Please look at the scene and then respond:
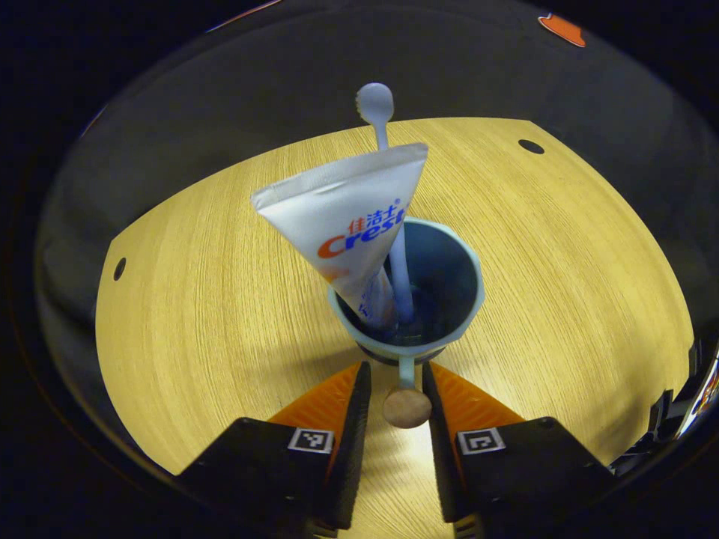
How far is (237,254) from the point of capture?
292mm

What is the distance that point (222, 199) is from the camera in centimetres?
36.6

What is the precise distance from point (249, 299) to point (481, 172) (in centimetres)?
38.6

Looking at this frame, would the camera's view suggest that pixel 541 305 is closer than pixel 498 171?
Yes

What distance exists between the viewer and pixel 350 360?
212 mm

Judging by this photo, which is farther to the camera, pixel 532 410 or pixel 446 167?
pixel 446 167

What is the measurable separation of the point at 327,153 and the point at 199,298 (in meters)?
0.33

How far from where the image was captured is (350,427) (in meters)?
0.07

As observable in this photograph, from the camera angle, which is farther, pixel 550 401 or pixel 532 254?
pixel 532 254

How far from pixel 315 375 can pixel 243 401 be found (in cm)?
9.7

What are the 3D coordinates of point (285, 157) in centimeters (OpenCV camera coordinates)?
(-14.7, -23.8, 39.5)

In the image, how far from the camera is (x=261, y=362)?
21.9 cm

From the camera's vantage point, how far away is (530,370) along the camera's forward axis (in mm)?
177

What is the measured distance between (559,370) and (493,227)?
21.3cm

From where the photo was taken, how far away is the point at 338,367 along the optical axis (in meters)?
0.21

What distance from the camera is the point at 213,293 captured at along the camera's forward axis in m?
0.27

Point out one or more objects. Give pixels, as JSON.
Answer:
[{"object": "cup", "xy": [409, 288]}]

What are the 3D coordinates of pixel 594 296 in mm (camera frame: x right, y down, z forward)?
(300, 39, 195)
